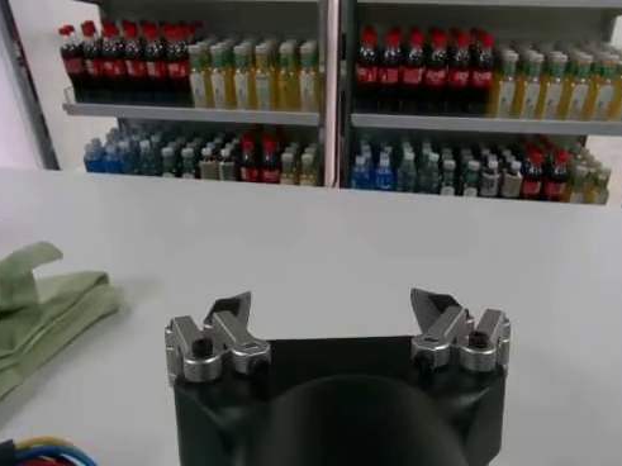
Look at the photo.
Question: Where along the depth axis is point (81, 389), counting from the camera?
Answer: 298 mm

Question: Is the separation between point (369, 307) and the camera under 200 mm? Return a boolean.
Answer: False

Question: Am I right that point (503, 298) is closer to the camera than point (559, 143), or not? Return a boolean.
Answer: True

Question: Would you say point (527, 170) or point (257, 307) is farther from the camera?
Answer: Point (527, 170)

